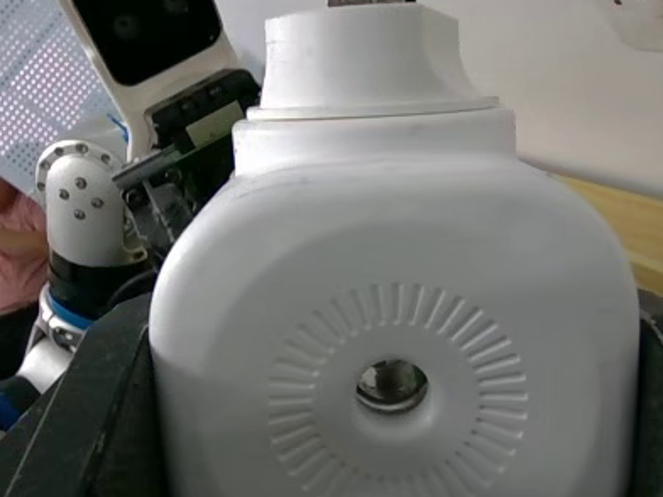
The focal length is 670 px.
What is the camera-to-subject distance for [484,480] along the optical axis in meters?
0.08

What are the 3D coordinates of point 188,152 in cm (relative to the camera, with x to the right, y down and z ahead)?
(-4.5, -3.0, 20.8)

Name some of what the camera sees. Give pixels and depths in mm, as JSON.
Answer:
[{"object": "heater", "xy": [391, 367], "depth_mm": 80}]

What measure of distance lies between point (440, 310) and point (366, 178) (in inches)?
0.65

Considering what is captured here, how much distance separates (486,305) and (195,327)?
32 millimetres

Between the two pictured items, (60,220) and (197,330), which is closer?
(197,330)

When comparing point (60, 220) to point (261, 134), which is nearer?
point (261, 134)

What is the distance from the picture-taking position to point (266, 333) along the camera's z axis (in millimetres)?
73

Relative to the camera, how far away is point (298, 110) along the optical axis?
7.8 cm

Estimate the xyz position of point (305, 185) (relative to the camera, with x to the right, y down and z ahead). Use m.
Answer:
(-0.003, -0.007, 0.072)

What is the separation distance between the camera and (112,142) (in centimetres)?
31.5

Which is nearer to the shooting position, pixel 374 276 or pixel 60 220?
pixel 374 276

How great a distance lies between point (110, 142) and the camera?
31.5cm

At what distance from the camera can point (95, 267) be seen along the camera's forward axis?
333 millimetres

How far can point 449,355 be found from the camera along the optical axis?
74mm

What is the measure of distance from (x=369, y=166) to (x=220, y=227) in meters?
0.02

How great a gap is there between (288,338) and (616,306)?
3.7 centimetres

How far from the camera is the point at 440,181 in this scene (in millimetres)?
72
